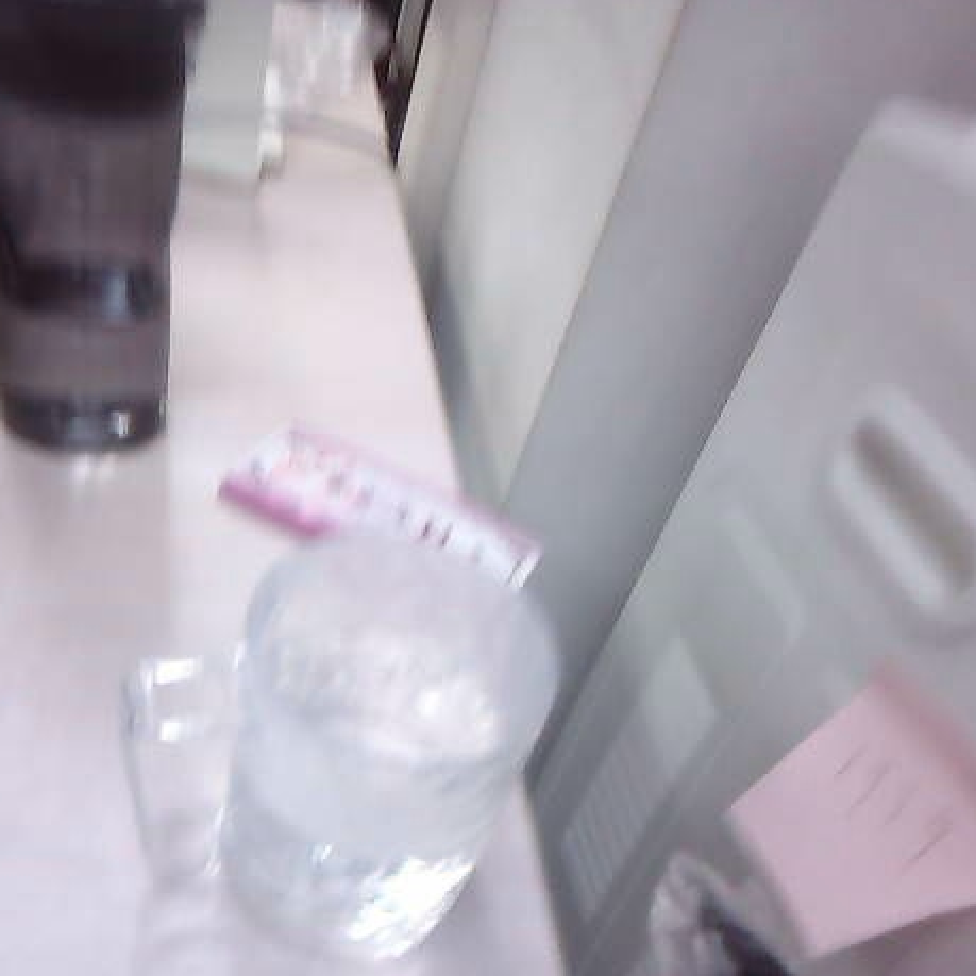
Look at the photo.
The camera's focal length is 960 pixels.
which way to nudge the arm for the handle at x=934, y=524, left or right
right
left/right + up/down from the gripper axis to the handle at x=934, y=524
right by 170 mm, then down by 67 mm
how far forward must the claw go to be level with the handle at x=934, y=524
189 mm
